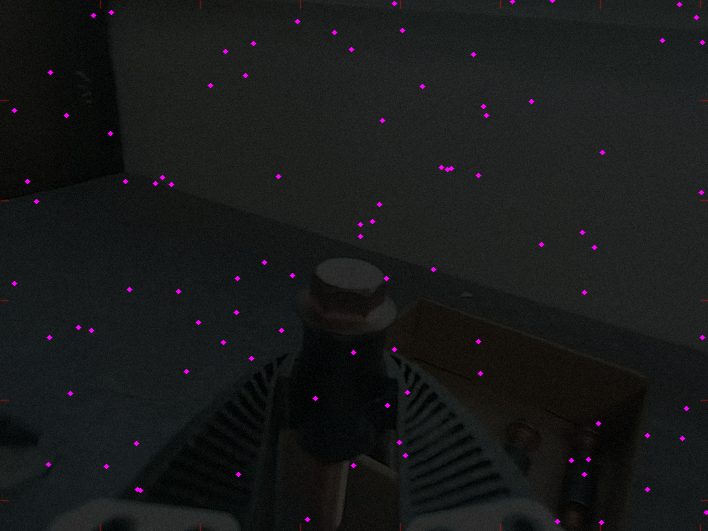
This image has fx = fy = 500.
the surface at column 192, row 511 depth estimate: 7.2 cm
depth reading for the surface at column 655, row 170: 39.3 cm
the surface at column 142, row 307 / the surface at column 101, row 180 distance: 37.5 cm
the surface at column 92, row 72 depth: 65.6 cm
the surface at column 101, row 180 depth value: 70.8 cm
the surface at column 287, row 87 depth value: 54.2 cm
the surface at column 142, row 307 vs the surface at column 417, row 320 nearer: the surface at column 417, row 320
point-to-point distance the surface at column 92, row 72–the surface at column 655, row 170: 66.7 cm
